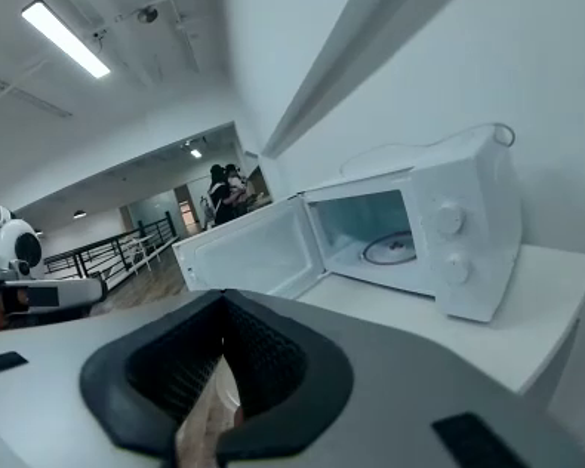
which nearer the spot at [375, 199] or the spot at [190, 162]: spot at [375, 199]
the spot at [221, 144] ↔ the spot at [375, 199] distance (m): 3.90
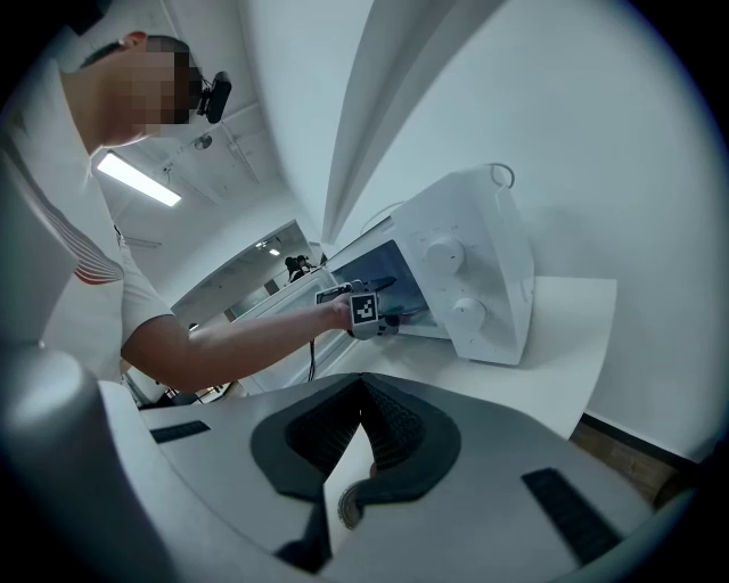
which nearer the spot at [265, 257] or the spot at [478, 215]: spot at [478, 215]
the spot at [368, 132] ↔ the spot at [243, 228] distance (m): 3.04
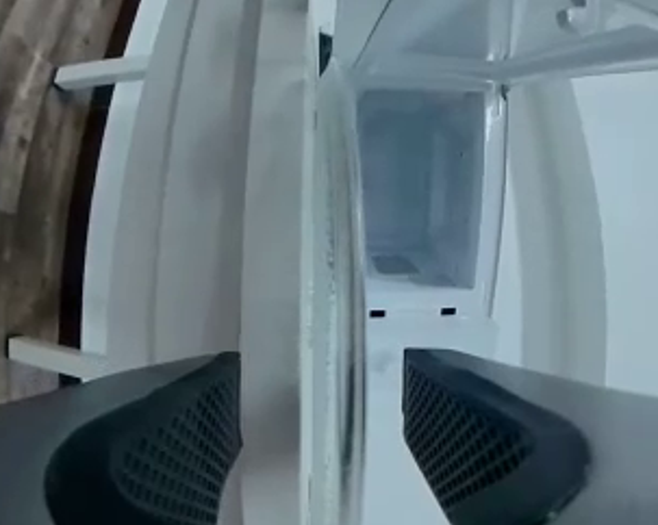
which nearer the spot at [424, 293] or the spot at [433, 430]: spot at [433, 430]
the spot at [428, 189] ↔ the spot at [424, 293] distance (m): 0.15
